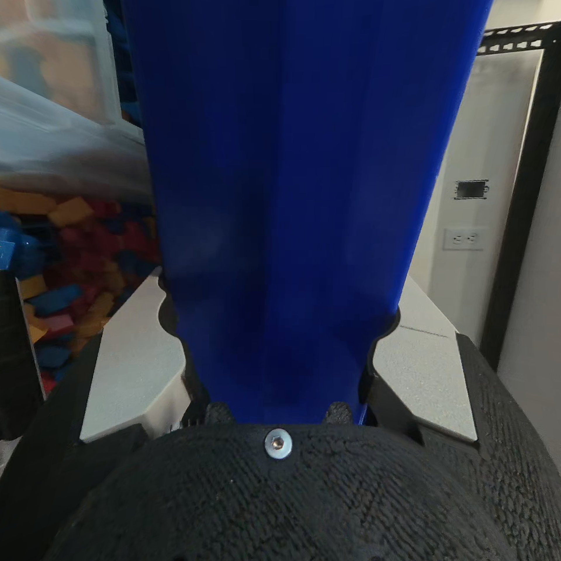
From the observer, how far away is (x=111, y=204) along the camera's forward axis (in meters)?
0.461

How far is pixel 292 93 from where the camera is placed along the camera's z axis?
0.223ft

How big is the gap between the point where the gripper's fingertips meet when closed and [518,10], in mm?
1007

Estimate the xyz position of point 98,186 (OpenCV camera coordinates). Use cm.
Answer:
(-29.3, -15.1, 37.8)

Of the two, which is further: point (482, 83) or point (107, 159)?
point (482, 83)

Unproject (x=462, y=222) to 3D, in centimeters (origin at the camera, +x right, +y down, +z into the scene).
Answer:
(57.0, -18.2, 73.6)

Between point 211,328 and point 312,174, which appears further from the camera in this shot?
point 211,328

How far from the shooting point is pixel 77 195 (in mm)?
404

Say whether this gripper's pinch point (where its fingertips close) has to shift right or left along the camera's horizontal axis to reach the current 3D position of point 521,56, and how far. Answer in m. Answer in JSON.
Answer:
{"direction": "right", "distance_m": 0.644}

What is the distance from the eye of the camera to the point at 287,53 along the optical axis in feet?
0.211

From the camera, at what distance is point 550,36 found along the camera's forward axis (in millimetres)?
572

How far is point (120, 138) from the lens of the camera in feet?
0.834

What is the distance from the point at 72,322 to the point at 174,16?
50.1 centimetres

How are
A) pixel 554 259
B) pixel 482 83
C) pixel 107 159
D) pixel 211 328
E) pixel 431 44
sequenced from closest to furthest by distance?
pixel 431 44 < pixel 211 328 < pixel 107 159 < pixel 554 259 < pixel 482 83

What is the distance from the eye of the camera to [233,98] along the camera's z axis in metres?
0.072

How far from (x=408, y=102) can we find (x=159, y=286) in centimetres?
11.3

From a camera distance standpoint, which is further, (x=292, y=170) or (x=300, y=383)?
(x=300, y=383)

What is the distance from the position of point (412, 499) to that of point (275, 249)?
73 millimetres

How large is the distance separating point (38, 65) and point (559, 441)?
3.676 ft

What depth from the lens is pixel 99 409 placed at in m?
0.060

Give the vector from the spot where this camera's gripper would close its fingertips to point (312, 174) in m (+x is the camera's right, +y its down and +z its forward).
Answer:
(0.011, -0.020, -0.078)

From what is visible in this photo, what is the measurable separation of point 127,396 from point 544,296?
902 millimetres

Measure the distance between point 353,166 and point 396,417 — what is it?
0.073m

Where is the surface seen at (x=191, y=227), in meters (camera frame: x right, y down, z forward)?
(-0.035, -0.021, 0.094)

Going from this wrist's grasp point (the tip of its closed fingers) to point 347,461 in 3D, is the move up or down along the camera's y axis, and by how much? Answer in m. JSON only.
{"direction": "down", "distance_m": 0.050}

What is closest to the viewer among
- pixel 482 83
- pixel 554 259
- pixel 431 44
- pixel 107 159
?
pixel 431 44

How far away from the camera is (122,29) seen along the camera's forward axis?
23.2 centimetres
